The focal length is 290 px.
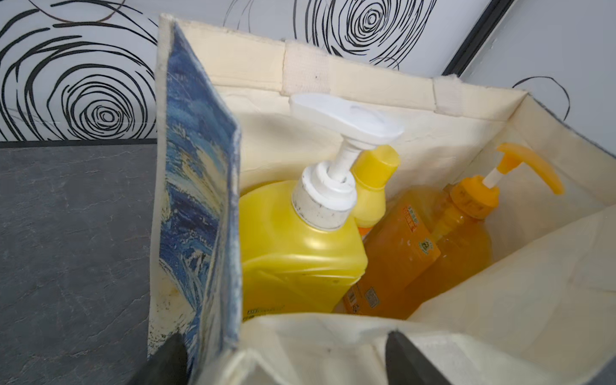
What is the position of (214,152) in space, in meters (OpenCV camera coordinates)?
(-0.036, -0.014, 0.107)

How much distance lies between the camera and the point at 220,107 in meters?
0.099

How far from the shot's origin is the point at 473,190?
269 mm

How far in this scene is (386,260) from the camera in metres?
0.325

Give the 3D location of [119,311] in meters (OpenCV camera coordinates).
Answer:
(-0.201, 0.118, 0.294)

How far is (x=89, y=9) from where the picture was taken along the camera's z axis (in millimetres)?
345

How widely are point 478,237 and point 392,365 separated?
239mm

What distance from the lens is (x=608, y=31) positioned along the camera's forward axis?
0.545 meters

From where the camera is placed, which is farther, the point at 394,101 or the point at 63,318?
the point at 63,318

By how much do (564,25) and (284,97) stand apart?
69.5 cm

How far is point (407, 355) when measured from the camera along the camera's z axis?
85 millimetres

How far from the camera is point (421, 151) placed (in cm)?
29.1

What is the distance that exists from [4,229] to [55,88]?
20.0cm

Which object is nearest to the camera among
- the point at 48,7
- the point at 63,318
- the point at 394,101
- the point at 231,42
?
the point at 231,42

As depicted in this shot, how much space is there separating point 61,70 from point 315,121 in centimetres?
44.7

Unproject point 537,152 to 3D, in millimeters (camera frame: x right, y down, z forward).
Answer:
(212, -35, 284)

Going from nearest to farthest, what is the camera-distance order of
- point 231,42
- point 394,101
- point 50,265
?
point 231,42, point 394,101, point 50,265

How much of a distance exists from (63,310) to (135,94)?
31.3 cm

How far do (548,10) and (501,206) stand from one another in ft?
1.812

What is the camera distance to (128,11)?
0.366m

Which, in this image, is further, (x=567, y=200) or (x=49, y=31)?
(x=49, y=31)

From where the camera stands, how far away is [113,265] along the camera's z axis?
32.0 cm

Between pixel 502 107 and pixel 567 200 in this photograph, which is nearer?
pixel 567 200
